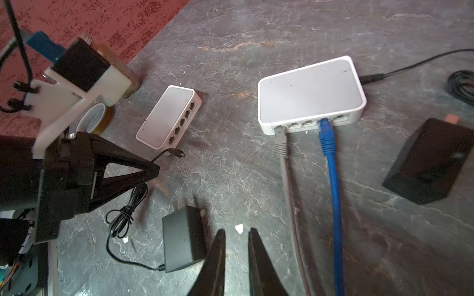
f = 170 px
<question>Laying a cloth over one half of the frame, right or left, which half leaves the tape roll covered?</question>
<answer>Left</answer>
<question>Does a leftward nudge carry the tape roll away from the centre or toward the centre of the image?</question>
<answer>Away from the centre</answer>
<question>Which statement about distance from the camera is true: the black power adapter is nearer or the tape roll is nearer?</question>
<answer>The black power adapter is nearer</answer>
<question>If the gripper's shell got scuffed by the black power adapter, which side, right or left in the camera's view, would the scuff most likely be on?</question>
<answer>Left</answer>
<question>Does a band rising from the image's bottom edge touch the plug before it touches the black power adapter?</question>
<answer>No</answer>
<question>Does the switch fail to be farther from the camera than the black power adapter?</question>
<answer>No</answer>
